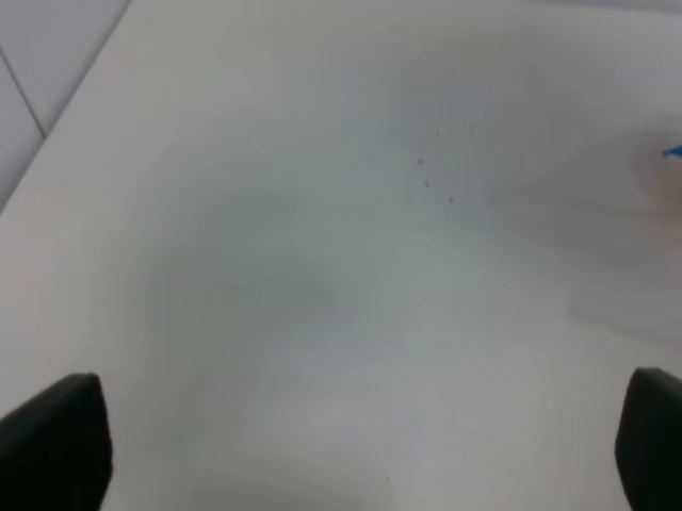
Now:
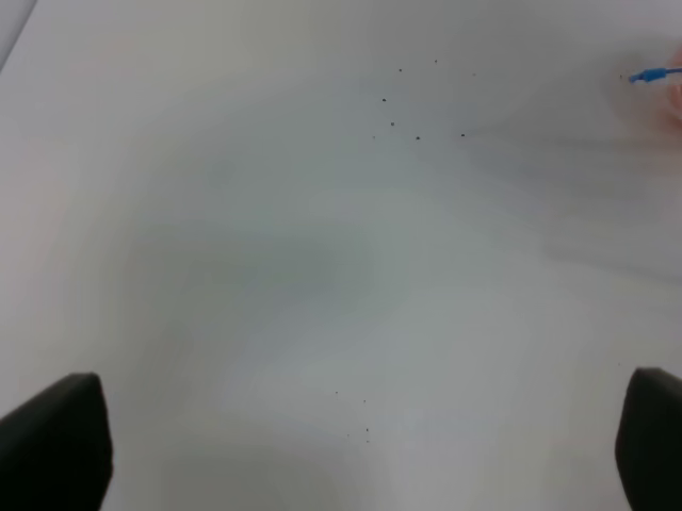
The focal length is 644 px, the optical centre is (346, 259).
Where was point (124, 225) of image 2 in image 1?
[164, 262]
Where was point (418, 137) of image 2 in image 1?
[449, 198]
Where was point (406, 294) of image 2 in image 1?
[428, 347]
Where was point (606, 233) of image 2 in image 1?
[626, 302]
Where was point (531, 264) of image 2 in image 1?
[551, 327]
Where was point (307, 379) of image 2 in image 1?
[328, 424]
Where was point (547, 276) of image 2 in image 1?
[566, 340]
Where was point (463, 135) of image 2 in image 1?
[491, 198]
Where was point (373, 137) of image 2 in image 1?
[405, 194]
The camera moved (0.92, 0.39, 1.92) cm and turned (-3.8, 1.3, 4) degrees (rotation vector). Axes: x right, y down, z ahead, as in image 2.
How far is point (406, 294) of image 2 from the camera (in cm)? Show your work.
Same point in image 1: (428, 347)
Lens distortion: small
Without the rotation = (428, 347) rotated by (3.8, -1.3, -4) degrees = (417, 298)
Disparity in x = 417 - 406 = 11 px
Pixels from centre = 417 - 346 = 71 px
Depth = (focal length * move right - pixels from centre * move ahead) / disparity = (644 * 0.92 - 71 * 1.92) / 11 = (592.48 - 136.32) / 11 = 456.16 / 11 = 41.5 cm
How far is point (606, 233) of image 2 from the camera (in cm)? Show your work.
Same point in image 1: (626, 302)
Lens distortion: small
Without the rotation = (626, 302) rotated by (3.8, -1.3, -4) degrees = (609, 240)
Disparity in y = 240 - 233 = 7 px, too small to triangulate
Depth: about 44.6 cm
